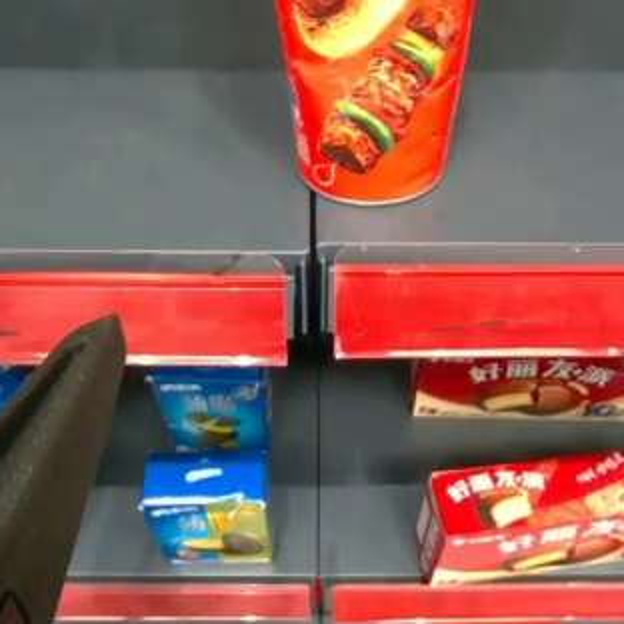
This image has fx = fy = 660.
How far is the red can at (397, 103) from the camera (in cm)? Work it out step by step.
Physical span: about 6.1 cm
Endpoints: (295, 103), (457, 103)
Span in the image = 457 - 295 = 162 px
Depth = focal length * physical span / span in the image = 660 * 6.1 / 162 = 24.9 cm
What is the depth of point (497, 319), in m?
0.261
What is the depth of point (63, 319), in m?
0.264
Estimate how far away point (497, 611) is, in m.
0.536
